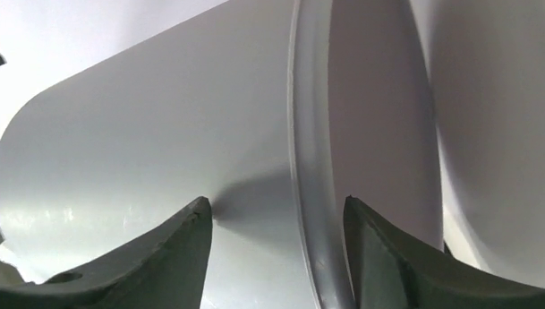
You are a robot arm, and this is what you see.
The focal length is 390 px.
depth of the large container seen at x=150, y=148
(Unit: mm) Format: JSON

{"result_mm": 157}

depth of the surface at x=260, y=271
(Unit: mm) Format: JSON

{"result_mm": 138}

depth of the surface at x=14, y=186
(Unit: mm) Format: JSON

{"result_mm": 221}

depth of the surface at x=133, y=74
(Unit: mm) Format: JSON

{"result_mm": 179}

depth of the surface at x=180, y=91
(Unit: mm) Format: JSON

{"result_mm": 155}

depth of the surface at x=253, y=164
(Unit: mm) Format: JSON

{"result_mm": 130}

